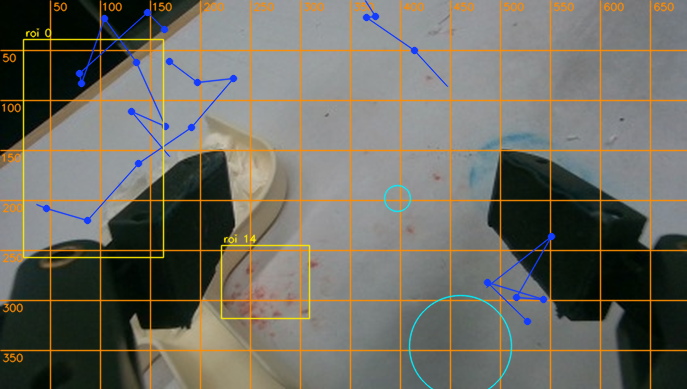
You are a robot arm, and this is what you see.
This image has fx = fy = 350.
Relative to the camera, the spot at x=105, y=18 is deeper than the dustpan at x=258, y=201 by 117.0 cm.
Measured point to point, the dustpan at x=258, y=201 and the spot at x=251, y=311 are 5.0 cm apart.
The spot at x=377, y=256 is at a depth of 15.0 cm.
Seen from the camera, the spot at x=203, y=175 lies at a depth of 8.9 cm.
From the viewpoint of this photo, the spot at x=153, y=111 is 29.5 cm away.
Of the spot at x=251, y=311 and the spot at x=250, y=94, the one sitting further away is the spot at x=250, y=94.
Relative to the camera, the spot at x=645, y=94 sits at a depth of 15.1 cm.
